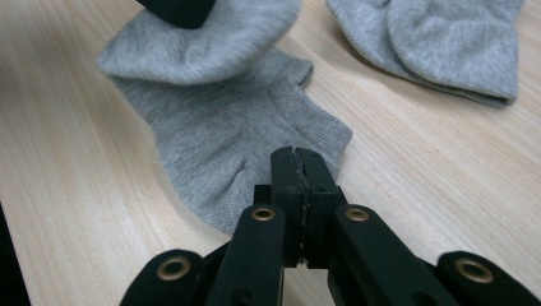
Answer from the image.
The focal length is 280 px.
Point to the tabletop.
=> (77, 211)
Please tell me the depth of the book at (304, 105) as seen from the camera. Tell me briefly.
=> I can't tell, because I don't see any book.
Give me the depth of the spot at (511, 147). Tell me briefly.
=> Its depth is about 4.7 inches.
